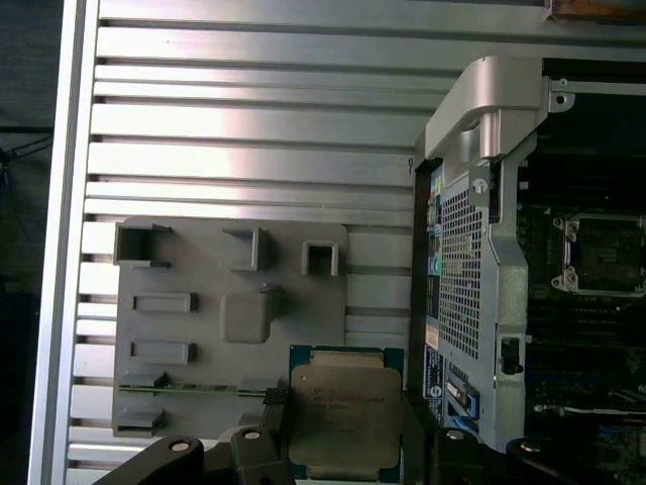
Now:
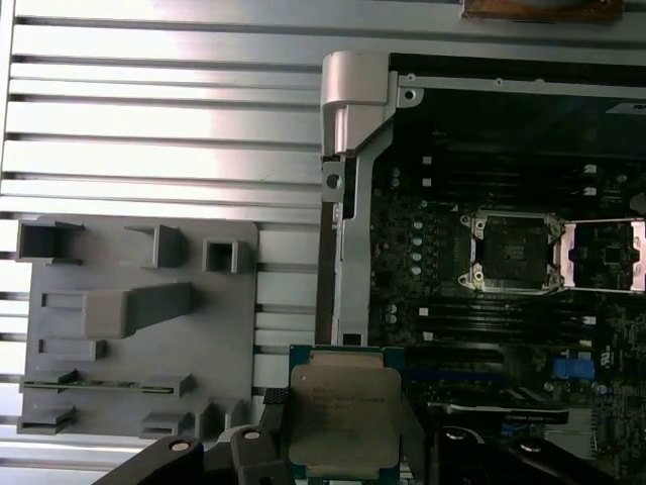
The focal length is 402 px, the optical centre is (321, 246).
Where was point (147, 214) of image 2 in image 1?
[233, 216]
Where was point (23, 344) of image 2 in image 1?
[111, 346]
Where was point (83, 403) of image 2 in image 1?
[174, 407]
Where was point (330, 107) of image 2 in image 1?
[477, 112]
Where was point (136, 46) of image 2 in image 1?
[220, 48]
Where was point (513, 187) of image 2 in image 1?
[605, 190]
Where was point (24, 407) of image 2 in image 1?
[114, 410]
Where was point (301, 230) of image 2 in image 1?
[389, 233]
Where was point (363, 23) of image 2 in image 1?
[448, 26]
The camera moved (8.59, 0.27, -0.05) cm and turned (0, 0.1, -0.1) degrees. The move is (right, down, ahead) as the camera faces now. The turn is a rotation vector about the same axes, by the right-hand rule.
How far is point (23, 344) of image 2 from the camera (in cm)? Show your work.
Same point in image 1: (111, 346)
Lens distortion: small
With the camera's turn undone = (111, 346) rotated by (0, -0.1, 0.1) degrees = (110, 346)
Shift in x = 110 - 23 = 87 px
Pixels from centre = 110 - 321 = -211 px
Depth = (focal length * move right - pixels from centre * move ahead) / shift = (402 * 8.59 - (-211) * (-0.05)) / 87 = (3453.18 - 10.55) / 87 = 3442.63 / 87 = 39.6 cm
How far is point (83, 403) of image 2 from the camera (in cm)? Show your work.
Same point in image 1: (174, 407)
Lens distortion: small
With the camera's turn undone = (174, 407) rotated by (0, -0.1, 0.1) degrees = (173, 407)
Shift in x = 173 - 83 = 90 px
Pixels from centre = 173 - 321 = -148 px
Depth = (focal length * move right - pixels from centre * move ahead) / shift = (402 * 8.59 - (-148) * (-0.05)) / 90 = (3453.18 - 7.4) / 90 = 3445.78 / 90 = 38.3 cm
